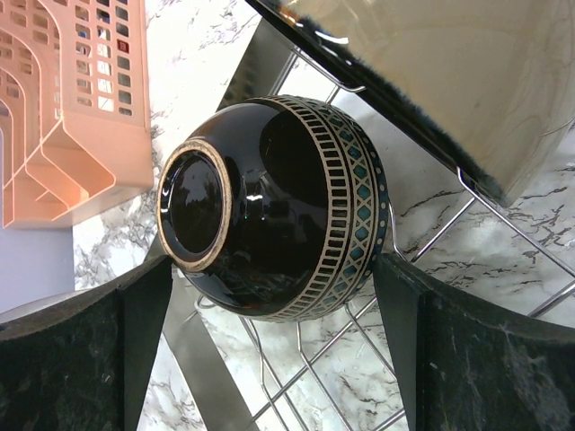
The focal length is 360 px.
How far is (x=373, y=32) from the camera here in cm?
6.0

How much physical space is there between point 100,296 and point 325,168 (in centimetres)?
8.1

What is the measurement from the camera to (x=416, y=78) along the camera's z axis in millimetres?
62

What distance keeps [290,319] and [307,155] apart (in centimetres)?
6.7

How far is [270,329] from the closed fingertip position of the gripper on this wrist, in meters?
0.132

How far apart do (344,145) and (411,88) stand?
0.069 m

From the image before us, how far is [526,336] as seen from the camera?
6.1 cm

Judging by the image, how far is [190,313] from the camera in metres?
0.248

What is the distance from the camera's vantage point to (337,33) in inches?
2.40

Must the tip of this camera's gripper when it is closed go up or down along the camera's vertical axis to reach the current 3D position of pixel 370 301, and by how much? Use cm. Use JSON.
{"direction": "down", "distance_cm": 3.1}

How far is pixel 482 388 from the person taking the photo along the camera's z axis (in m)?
0.069

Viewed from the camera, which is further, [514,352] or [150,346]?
[150,346]

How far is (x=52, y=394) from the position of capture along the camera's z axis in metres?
0.071

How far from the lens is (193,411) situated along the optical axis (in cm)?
33.3

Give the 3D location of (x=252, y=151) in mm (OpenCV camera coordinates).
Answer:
(-13, -23, 125)

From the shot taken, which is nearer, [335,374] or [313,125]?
[313,125]

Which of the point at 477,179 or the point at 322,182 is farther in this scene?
the point at 322,182

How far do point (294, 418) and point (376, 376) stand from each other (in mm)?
80

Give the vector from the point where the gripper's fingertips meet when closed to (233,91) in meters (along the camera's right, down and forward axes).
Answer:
(-0.023, -0.085, 0.038)

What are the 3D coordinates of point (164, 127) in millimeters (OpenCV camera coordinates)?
(-134, -98, 381)

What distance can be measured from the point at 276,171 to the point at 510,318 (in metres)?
0.079

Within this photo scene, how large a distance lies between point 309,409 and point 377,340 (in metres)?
0.077

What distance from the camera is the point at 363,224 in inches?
5.08

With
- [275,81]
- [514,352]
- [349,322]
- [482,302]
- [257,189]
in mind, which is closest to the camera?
[514,352]

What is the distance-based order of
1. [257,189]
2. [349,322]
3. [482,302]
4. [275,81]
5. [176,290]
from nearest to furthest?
[482,302], [257,189], [275,81], [349,322], [176,290]

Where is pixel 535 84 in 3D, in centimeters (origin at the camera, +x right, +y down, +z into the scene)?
(5.0, -2.7, 7.1)

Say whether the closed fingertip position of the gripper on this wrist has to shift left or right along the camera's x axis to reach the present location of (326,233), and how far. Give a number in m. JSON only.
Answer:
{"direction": "right", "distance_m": 0.020}
